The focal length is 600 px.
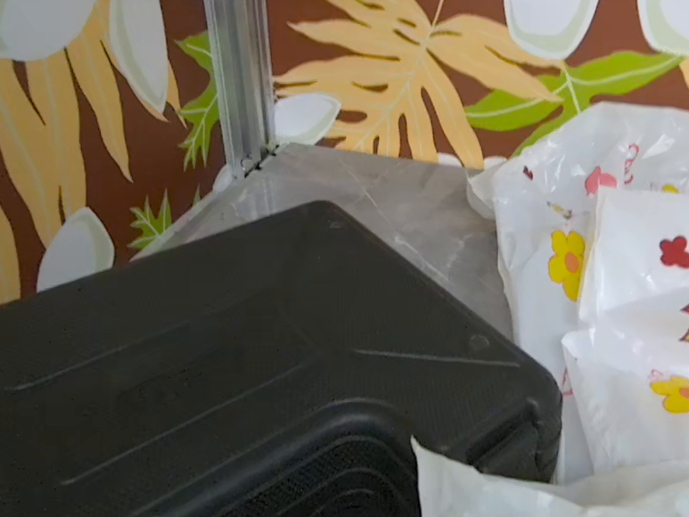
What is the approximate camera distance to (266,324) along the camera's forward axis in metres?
0.26

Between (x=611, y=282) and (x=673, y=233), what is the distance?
0.04 metres

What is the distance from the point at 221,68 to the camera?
0.56 meters

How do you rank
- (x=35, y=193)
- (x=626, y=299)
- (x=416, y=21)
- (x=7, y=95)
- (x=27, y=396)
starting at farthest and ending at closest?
(x=416, y=21) → (x=35, y=193) → (x=7, y=95) → (x=626, y=299) → (x=27, y=396)

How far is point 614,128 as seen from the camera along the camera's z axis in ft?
1.29

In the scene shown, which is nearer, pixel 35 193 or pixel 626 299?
pixel 626 299

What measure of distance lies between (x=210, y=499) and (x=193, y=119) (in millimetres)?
400

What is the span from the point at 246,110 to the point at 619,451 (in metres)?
0.44

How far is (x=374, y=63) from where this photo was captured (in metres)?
0.54

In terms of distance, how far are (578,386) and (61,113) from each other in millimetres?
347

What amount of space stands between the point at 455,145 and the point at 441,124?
0.076 ft

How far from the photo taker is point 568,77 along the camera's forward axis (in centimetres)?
48.0

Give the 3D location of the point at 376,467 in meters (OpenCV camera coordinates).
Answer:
(0.013, 0.067, 0.215)

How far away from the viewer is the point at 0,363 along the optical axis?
25.4 cm

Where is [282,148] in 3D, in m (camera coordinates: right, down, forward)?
(-0.051, -0.096, 0.568)

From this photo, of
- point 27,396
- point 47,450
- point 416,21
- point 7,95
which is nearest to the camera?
point 47,450

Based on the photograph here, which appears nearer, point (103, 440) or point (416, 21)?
point (103, 440)

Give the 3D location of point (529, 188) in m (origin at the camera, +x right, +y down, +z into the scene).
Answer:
(0.118, -0.042, 0.361)

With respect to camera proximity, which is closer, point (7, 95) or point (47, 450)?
point (47, 450)

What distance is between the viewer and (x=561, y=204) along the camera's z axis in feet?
1.17

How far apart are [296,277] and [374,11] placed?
1.037ft

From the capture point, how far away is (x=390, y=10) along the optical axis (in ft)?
1.68

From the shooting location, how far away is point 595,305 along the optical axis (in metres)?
0.29
